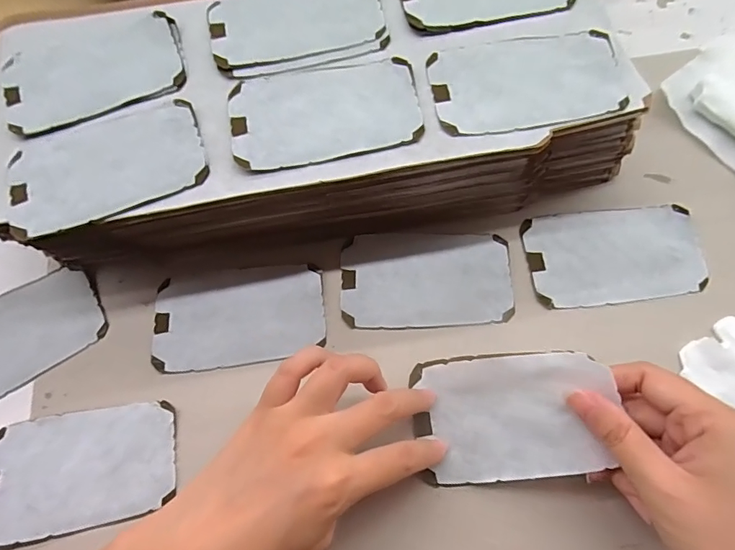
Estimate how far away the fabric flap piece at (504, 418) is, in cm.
26.5
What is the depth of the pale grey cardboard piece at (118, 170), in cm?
28.3
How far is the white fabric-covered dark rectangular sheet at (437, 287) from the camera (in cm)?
32.2
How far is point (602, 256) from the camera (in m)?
0.321
